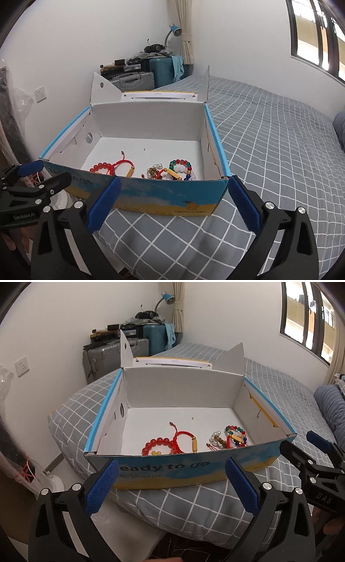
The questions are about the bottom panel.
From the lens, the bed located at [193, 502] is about 19.9 centimetres away.
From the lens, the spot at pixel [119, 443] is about 25.4 centimetres away.
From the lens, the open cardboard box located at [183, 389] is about 34.2 centimetres away.
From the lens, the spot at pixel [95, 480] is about 7.2 centimetres away.
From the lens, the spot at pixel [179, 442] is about 28.9 centimetres away.
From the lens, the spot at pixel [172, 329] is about 100.1 centimetres away.
